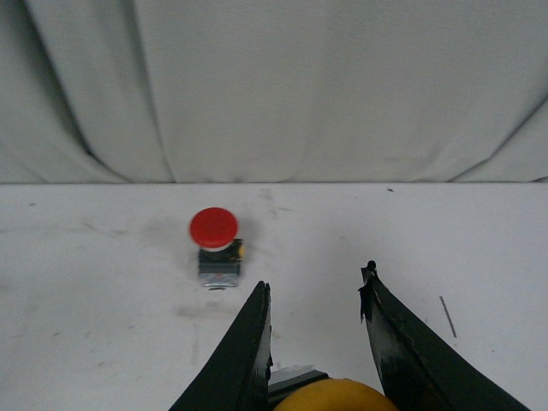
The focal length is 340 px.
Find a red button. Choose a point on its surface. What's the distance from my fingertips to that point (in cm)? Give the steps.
Where the fingertips would meet: at (301, 286), depth ≈ 10.0 cm
Red button: at (214, 227), depth ≈ 26.1 cm
Ahead = object depth - fingertip depth = 26.1 - 10.0 = 16.1 cm
Right of the fingertips ≈ -5.4 cm
Down from the fingertips ≈ -0.9 cm
Distance = √(ahead² + right² + down²) = √(16.1² + (-5.4)² + (-0.9)²) = 17.0 cm
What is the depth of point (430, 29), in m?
0.242
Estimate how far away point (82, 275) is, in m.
0.311
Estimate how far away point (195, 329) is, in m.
0.285
